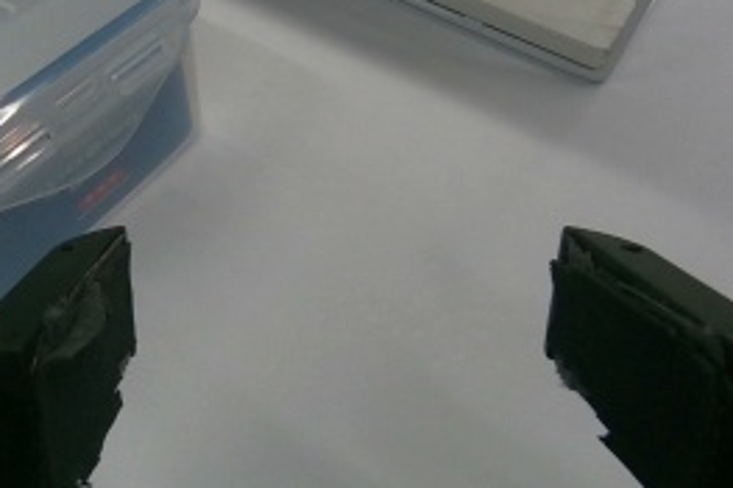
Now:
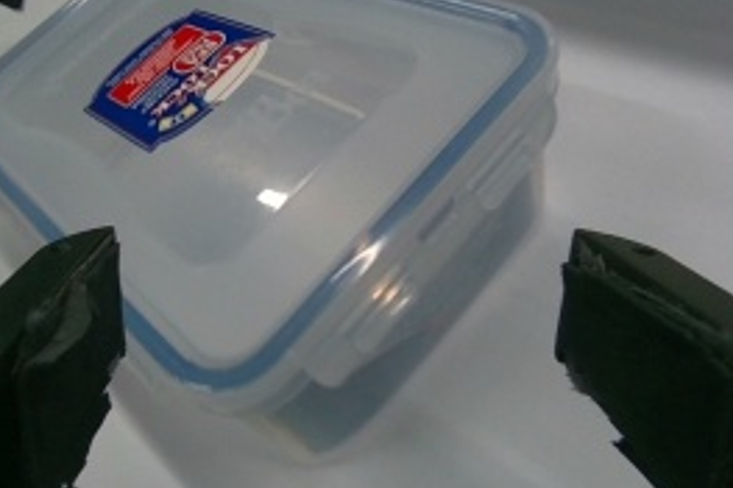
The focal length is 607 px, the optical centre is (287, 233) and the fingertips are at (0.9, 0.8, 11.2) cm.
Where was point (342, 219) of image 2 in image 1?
out of view
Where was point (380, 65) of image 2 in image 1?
out of view
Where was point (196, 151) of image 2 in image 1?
out of view
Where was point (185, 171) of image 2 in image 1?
out of view
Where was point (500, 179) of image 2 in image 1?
[134, 71]
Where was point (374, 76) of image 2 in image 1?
out of view
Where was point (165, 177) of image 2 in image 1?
out of view
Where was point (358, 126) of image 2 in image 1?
[9, 18]
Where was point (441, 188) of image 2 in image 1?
[79, 68]
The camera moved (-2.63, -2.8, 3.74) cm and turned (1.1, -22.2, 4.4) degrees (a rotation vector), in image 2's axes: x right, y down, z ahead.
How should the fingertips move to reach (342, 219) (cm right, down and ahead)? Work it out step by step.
Match in image 1: out of view, so can't triangulate
Estimated depth ≈ 13.0 cm
Right of the camera = (x − centre x) × depth ÷ focal length = (342 − 287) × 13.0 ÷ 607 = 1.2 cm
Down from the camera = (y − centre y) × depth ÷ focal length = (219 − 233) × 13.0 ÷ 607 = -0.3 cm
From the fingertips = (right, down, depth) − fingertips = (1.2, -0.3, 13.0) − (0.9, 0.8, 11.2) = (0.3, -1.1, 1.8) cm
If I closed now, would that point be between the fingertips? no
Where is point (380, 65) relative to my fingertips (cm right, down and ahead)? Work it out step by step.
Match in image 1: out of view, so can't triangulate
Estimated depth ≈ 15.2 cm
Right of the camera = (x − centre x) × depth ÷ focal length = (380 − 287) × 15.2 ÷ 607 = 2.3 cm
Down from the camera = (y − centre y) × depth ÷ focal length = (65 − 233) × 15.2 ÷ 607 = -4.2 cm
From the fingertips = (right, down, depth) − fingertips = (2.3, -4.2, 15.2) − (0.9, 0.8, 11.2) = (1.4, -5.0, 4.0) cm
If I closed now, would that point be between the fingertips? no
